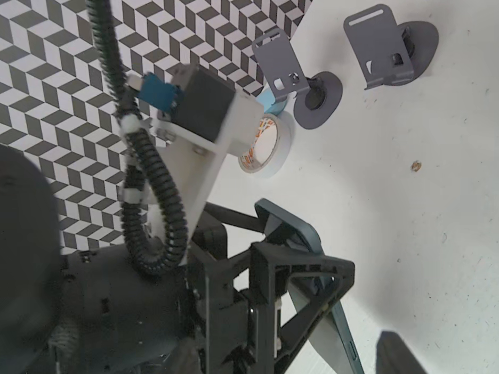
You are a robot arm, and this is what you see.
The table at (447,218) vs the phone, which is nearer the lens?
The phone.
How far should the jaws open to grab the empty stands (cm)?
10.6 cm.
